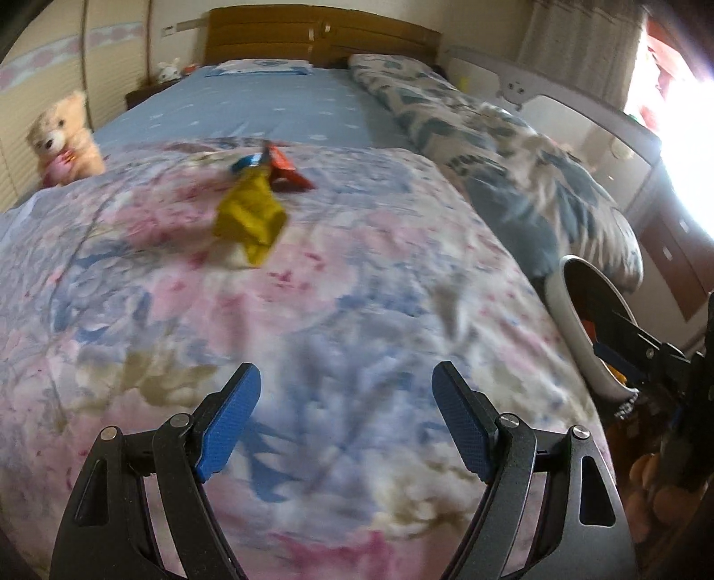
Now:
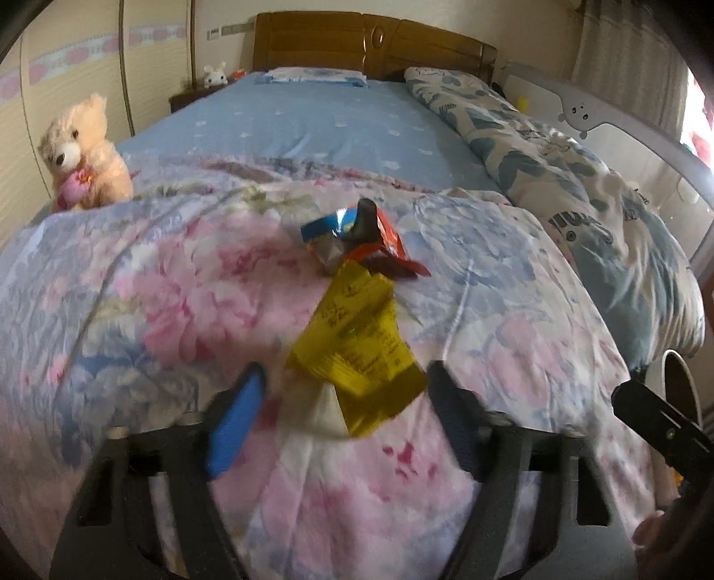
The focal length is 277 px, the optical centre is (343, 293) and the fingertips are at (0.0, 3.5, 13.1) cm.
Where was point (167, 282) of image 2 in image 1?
[140, 209]
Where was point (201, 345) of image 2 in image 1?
[163, 234]
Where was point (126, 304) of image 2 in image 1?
[112, 225]
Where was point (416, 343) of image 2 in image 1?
[299, 222]
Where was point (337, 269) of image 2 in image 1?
[247, 179]
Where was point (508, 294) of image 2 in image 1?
[380, 199]
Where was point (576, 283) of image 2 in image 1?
[456, 198]
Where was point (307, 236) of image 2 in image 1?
[235, 171]
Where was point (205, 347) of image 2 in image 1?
[166, 234]
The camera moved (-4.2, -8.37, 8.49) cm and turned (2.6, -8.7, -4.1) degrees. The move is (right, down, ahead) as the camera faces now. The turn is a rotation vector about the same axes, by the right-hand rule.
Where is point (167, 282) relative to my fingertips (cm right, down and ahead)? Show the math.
Match in image 1: (140, 209)
Lens distortion: too large to triangulate
Depth by eye ≈ 17.2 cm
Right of the camera ≈ -12.9 cm
Down from the camera ≈ -0.8 cm
Offset = (right, down, depth) - fingertips = (-12.9, -0.8, 17.2) - (0.0, 3.5, 13.1) = (-12.9, -4.3, 4.1) cm
Would the fingertips close on that exact spot? no
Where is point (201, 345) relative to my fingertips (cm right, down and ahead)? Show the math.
Match in image 1: (163, 234)
Lens distortion: too large to triangulate
Depth by eye ≈ 14.5 cm
Right of the camera ≈ -8.4 cm
Down from the camera ≈ 3.1 cm
Offset = (right, down, depth) - fingertips = (-8.4, 3.1, 14.5) - (0.0, 3.5, 13.1) = (-8.4, -0.4, 1.4) cm
Would the fingertips close on that exact spot? no
